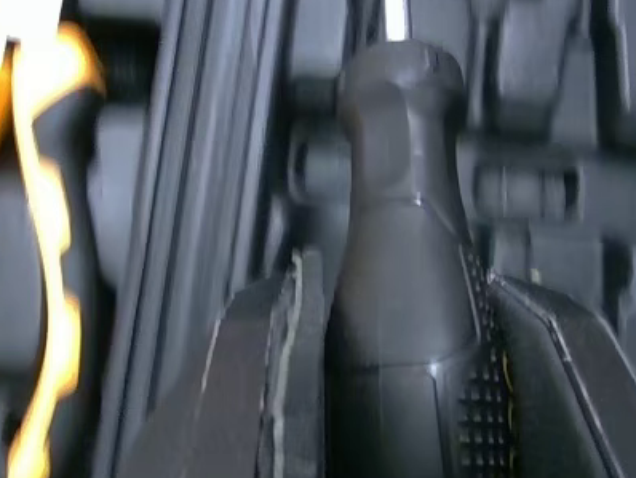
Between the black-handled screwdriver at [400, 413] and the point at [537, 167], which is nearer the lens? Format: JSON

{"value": "black-handled screwdriver at [400, 413]"}

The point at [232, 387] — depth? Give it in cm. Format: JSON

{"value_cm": 6.3}

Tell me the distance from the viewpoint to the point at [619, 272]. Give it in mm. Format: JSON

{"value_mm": 129}

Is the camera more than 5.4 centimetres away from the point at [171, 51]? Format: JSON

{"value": true}

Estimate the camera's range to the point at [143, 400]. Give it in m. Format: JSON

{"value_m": 0.120}

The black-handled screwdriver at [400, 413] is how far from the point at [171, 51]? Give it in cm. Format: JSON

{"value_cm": 9.3}

